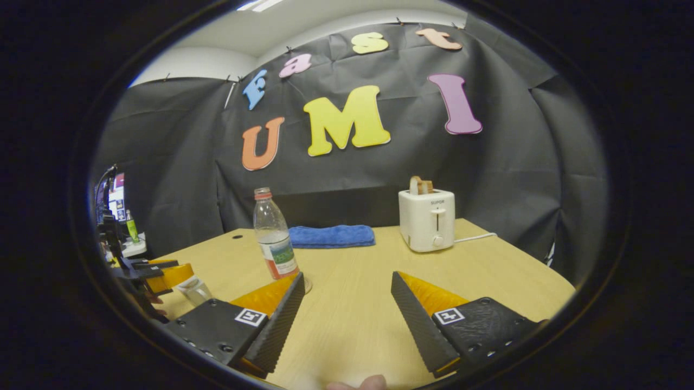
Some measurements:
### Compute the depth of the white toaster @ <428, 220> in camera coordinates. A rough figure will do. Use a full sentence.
In camera coordinates, the white toaster @ <428, 220> has a depth of 16 inches.

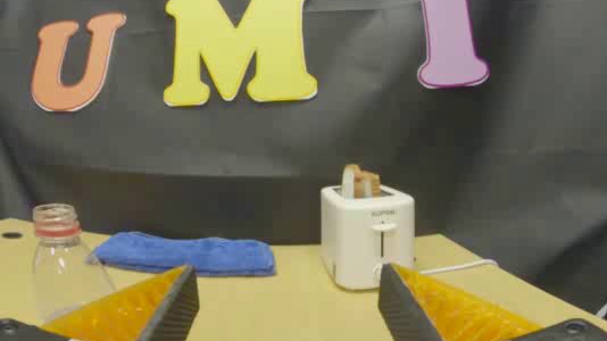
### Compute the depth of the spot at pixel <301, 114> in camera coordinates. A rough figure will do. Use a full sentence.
In camera coordinates, the spot at pixel <301, 114> has a depth of 31 inches.

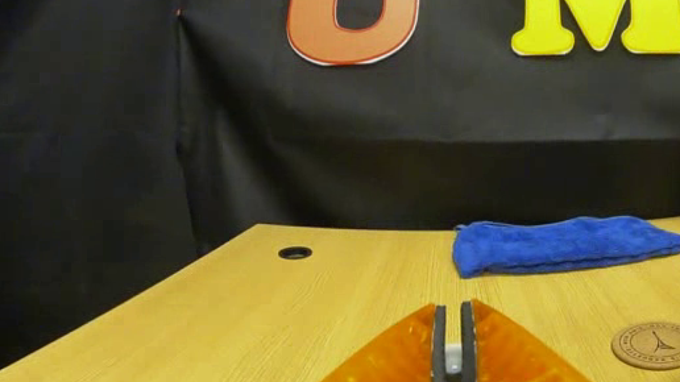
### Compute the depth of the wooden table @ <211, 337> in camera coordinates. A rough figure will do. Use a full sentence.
In camera coordinates, the wooden table @ <211, 337> has a depth of 15 inches.

